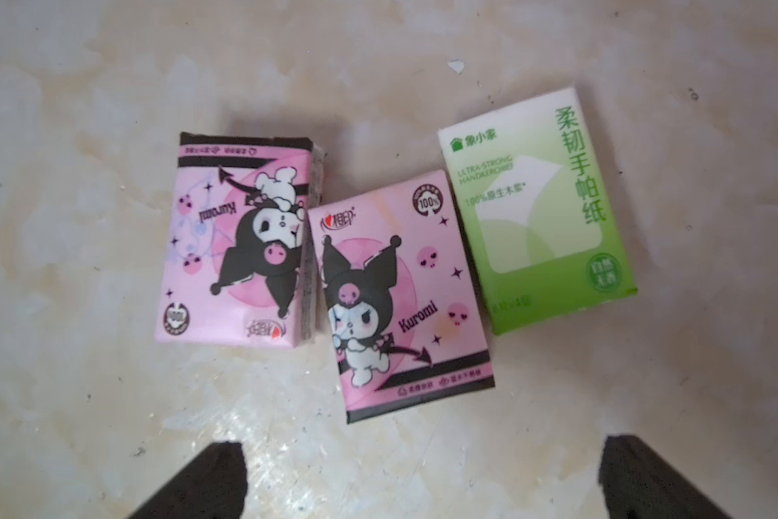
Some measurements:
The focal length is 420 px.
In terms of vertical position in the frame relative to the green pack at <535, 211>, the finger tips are further down.
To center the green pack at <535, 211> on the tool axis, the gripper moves 4.2 centimeters right and 2.8 centimeters up.
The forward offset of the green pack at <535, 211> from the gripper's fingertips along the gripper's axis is 7.7 centimeters.
